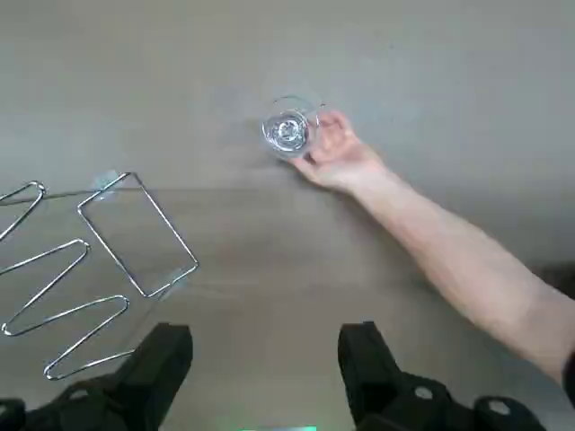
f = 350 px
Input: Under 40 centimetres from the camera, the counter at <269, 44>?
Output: No.
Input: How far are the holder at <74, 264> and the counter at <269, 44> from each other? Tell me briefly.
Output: Roughly 50.2 centimetres.
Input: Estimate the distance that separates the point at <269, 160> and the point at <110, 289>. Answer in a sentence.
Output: I'd say 36.5 centimetres.
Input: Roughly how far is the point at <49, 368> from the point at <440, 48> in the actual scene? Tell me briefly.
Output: Somewhere around 89.1 centimetres.
